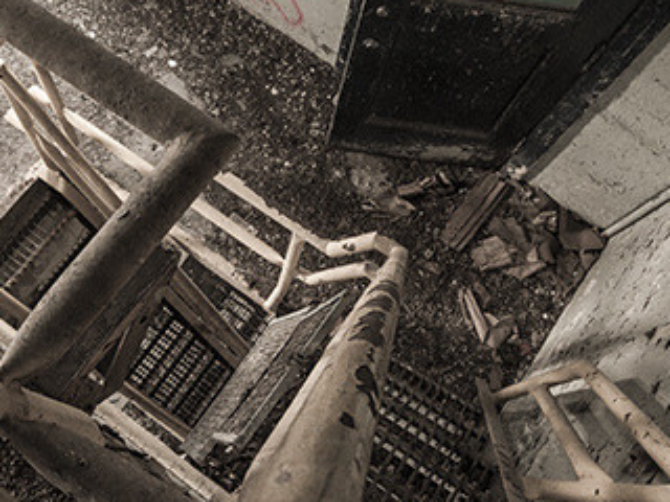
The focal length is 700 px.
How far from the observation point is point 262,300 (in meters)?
3.74

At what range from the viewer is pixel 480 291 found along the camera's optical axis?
4.26 meters

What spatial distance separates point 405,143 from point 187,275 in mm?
1465

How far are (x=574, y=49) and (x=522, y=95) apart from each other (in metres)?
0.45

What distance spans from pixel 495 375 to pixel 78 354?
2.83 meters

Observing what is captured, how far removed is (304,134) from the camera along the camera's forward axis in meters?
4.38

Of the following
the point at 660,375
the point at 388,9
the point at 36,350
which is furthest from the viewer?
the point at 388,9

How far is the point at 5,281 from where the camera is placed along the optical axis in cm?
335

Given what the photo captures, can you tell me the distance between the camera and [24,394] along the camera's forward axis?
1.10m

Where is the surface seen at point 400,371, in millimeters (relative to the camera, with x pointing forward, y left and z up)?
(3701, -317, -626)

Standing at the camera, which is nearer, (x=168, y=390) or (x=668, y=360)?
(x=668, y=360)

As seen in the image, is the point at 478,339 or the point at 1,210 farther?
the point at 478,339

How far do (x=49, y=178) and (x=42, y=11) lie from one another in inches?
94.5

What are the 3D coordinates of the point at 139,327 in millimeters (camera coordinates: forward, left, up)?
(2662, 782, -298)

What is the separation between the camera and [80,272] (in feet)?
3.72

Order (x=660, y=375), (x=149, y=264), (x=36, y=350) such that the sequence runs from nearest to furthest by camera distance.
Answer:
(x=36, y=350) < (x=149, y=264) < (x=660, y=375)

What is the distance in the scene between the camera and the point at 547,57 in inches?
128

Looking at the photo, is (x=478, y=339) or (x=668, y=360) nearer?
(x=668, y=360)

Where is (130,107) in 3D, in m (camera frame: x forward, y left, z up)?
(1.25, 0.38, 0.27)

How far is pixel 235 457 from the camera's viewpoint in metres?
2.56

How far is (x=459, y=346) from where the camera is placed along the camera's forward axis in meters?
4.13

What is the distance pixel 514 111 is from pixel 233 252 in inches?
69.7

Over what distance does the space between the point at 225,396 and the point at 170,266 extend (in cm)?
127
